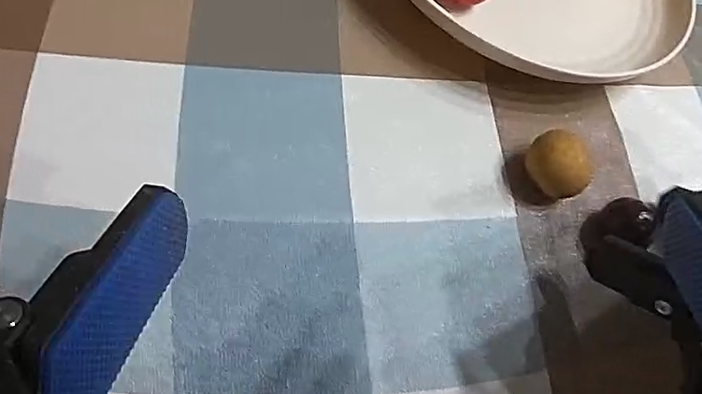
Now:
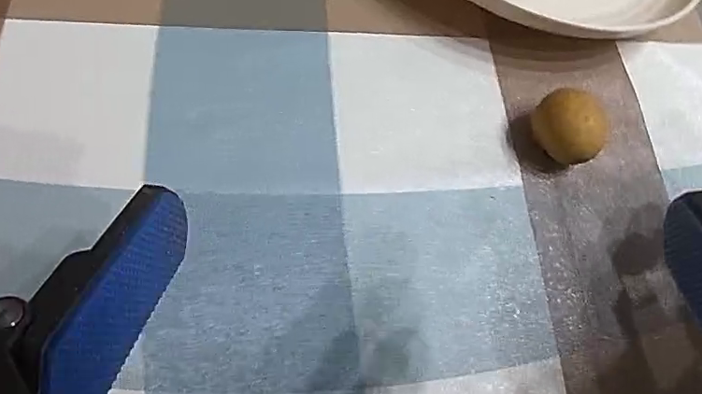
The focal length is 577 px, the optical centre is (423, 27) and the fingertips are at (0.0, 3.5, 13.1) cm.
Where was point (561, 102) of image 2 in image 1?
[552, 142]
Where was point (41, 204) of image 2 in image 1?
[79, 228]
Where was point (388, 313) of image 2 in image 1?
[393, 330]
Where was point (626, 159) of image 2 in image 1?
[611, 194]
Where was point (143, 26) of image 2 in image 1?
[169, 65]
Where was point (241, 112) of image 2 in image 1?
[261, 147]
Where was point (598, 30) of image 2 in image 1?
[587, 76]
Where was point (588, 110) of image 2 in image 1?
[576, 150]
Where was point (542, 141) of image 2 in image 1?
[535, 177]
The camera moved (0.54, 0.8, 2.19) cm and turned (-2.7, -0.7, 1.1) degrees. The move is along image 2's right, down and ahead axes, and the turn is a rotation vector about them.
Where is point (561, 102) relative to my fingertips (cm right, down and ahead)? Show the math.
Same point in image 1: (552, 142)
Lens distortion: too large to triangulate
Depth by eye ≈ 21.3 cm
Right of the camera ≈ 5.2 cm
Down from the camera ≈ 2.9 cm
From the fingertips = (right, down, depth) − fingertips = (5.2, 2.9, 21.3) − (0.0, 3.5, 13.1) = (5.2, -0.6, 8.2) cm
If I closed now, would that point be between the fingertips? no
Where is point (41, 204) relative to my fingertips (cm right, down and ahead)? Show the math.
Same point in image 1: (79, 228)
Lens distortion: too large to triangulate
Depth by eye ≈ 15.6 cm
Right of the camera ≈ -12.9 cm
Down from the camera ≈ 6.0 cm
From the fingertips = (right, down, depth) − fingertips = (-12.9, 6.0, 15.6) − (0.0, 3.5, 13.1) = (-12.9, 2.5, 2.5) cm
If I closed now, would that point be between the fingertips? no
